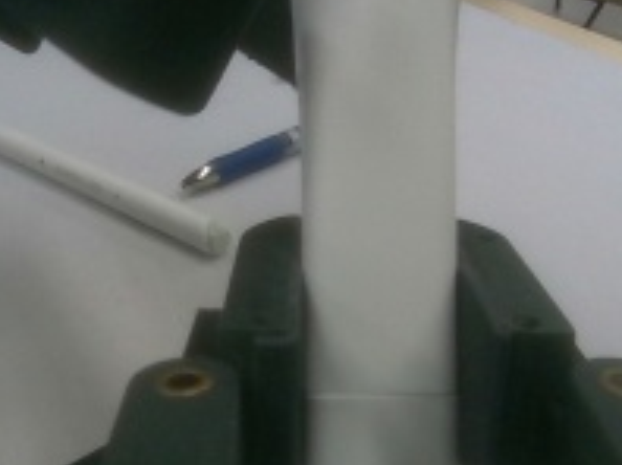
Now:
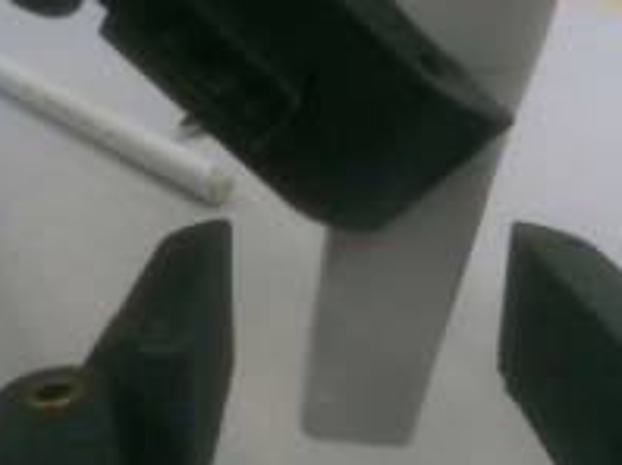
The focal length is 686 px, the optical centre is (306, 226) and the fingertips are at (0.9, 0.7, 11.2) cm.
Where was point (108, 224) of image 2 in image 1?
[121, 278]
